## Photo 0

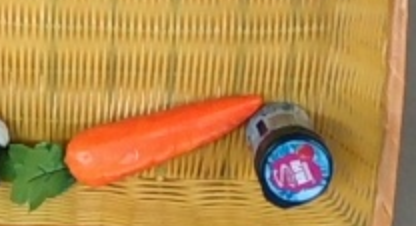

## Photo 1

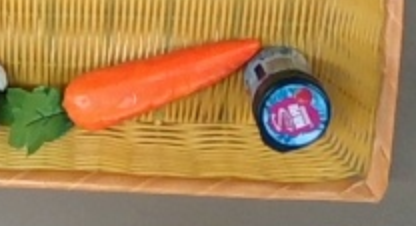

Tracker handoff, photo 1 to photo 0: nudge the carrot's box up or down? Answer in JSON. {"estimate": "down"}
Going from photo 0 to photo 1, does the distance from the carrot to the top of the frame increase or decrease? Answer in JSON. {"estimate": "decrease"}
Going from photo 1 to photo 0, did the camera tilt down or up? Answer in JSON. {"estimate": "up"}
